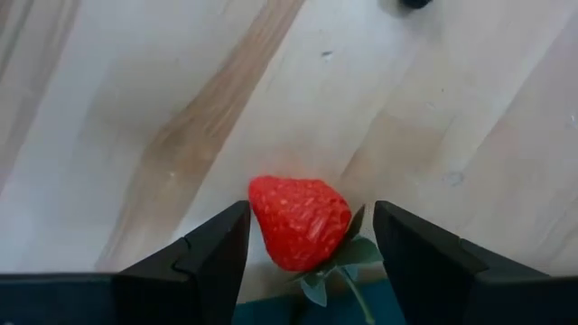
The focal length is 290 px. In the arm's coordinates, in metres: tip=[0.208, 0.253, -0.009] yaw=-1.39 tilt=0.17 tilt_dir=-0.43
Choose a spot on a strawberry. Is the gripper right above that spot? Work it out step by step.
Strawberry: pixel (299, 220)
Spot straight below the gripper: (318, 216)
Offset right in the picture ≈ -0.009 m
Offset up in the picture ≈ 0.005 m
Picture right, in the arm's axes = (cos(yaw), sin(yaw)) = (cos(-1.39), sin(-1.39)) = (0.180, -0.984)
Picture up, in the arm's axes = (-sin(yaw), cos(yaw)) = (0.984, 0.180)
Move = offset right × picture right + offset up × picture up = -0.009 × (0.180, -0.984) + 0.005 × (0.984, 0.180) = (0.003, 0.010) m
Target = tip + move = (0.208, 0.253) + (0.003, 0.010) = (0.211, 0.263) m
Distance to move = √(0.003² + 0.010²) = 0.010 m
Lined up (within 0.02 m)? 0.010 < 0.02, so yes
